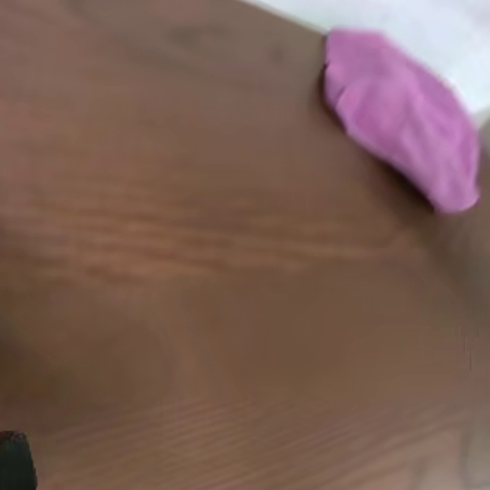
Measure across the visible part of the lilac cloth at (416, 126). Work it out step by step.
True span ≈ 27.4 cm
Opposite edges: (327, 51), (476, 177)
Apparent span = √((476 − 327)² + (177 − 51)²) = 195 px
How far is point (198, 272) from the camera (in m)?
0.351
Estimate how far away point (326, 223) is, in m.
0.482
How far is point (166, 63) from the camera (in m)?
0.440
